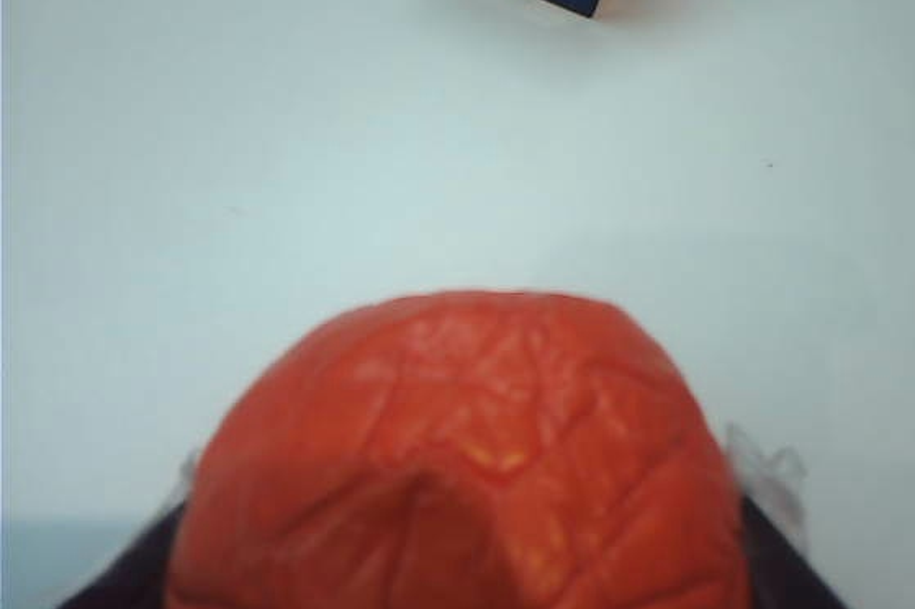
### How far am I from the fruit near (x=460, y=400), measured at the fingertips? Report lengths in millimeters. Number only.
23

